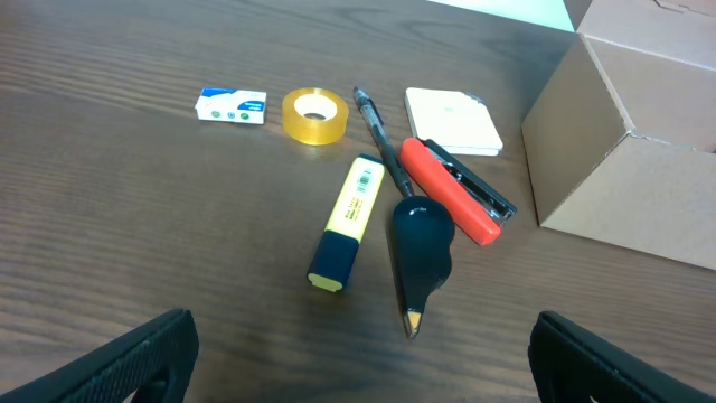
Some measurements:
Query: Lateral offset, tool tip to the yellow tape roll near 314,108?
Result: 39 mm to the left
Query: What's the horizontal offset of the white eraser near 225,104 from the tool tip in this view?
Result: 109 mm to the left
Query: Is the black pen near 369,111 less than 410 mm away from the gripper tips or not? Return a boolean.
Result: true
Query: gap between jaw tips and the yellow highlighter near 329,270?
Result: 123 mm
